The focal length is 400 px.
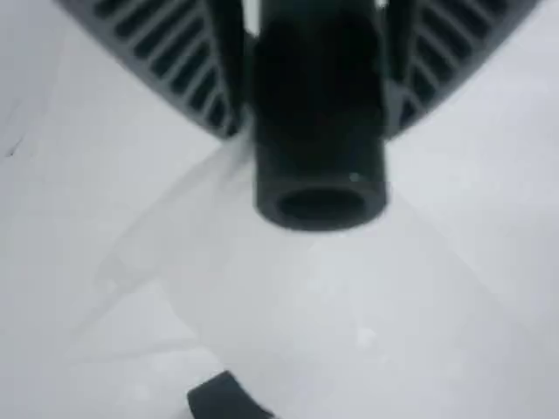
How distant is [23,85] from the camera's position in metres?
0.255

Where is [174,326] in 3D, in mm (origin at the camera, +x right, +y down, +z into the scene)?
(-72, 88, 285)

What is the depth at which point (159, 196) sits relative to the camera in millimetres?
263

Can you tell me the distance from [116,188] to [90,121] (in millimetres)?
46

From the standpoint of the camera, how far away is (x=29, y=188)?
27.1cm

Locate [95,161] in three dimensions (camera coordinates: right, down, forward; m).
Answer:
(-0.118, -0.027, 0.263)

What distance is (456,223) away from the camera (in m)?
0.248

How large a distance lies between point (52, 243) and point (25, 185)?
44mm

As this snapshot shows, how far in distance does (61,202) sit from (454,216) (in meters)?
0.258

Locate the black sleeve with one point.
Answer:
[319, 187]

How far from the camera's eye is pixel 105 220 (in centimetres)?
27.1

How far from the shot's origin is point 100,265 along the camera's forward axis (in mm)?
279

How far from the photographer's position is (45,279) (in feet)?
0.940

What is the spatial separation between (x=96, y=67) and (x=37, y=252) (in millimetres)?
137

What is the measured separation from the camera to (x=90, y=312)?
11.39 inches
